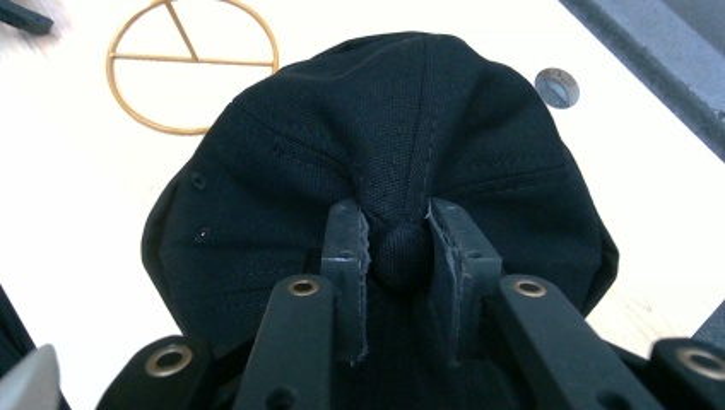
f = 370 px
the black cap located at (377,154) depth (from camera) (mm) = 103
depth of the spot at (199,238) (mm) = 134
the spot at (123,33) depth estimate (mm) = 354
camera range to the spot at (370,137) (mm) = 105
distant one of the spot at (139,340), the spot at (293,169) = spot at (139,340)
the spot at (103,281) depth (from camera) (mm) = 295
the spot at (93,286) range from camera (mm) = 294
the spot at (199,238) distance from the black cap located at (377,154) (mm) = 75
